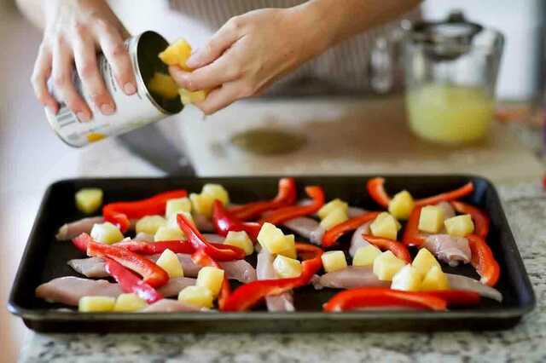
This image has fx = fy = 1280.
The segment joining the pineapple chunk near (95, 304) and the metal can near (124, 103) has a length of 18.4cm.
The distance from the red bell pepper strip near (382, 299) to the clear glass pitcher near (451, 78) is 48.1cm.
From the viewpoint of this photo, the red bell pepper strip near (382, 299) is 96.1cm away.
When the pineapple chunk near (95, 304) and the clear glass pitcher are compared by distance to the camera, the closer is the pineapple chunk.
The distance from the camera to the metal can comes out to 105.4cm.
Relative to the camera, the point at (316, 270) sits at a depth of 102.4cm.
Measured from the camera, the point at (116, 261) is 103.1cm away.
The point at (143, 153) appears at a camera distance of 133.9cm.
